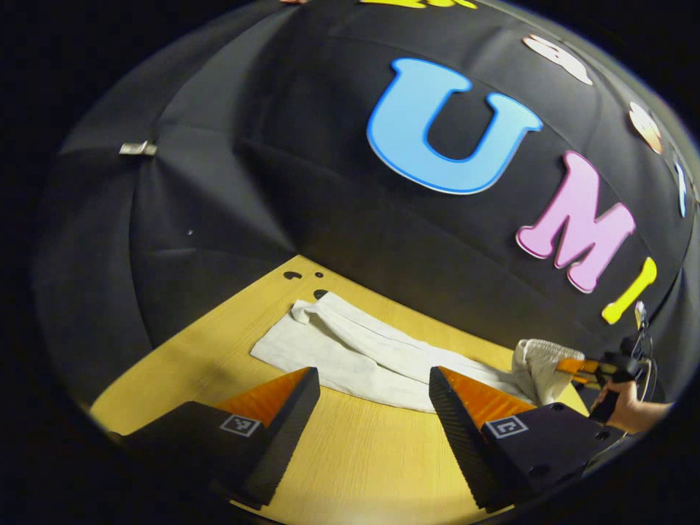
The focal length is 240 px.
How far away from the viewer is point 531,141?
302 millimetres

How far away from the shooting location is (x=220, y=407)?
0.260 ft

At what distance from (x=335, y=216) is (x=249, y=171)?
256mm

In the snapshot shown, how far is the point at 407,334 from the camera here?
50.9 cm

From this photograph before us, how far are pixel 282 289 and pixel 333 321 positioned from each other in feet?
0.479

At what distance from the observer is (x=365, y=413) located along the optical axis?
0.896ft

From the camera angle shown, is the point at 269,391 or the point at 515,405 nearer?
the point at 515,405

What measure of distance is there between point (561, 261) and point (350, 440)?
23.59 inches

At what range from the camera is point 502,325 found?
1.810ft

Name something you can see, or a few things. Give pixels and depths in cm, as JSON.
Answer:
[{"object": "cuffs", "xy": [308, 310], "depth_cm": 41.1}]

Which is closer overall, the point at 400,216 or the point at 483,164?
the point at 483,164

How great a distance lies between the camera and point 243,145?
45.8cm

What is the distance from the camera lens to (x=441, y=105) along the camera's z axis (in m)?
0.323

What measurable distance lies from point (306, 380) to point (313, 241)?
0.504 m

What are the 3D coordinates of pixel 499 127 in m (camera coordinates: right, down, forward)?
(0.280, -0.307, 0.311)

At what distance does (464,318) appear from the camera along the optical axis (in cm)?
58.0

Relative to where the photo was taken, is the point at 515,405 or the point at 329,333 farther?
the point at 329,333

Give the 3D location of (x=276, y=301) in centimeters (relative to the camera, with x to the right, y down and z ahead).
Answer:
(-14.7, 8.6, 44.2)
